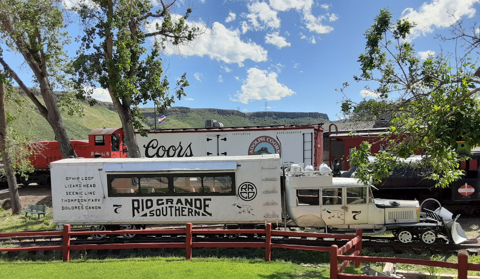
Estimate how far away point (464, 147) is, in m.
5.348
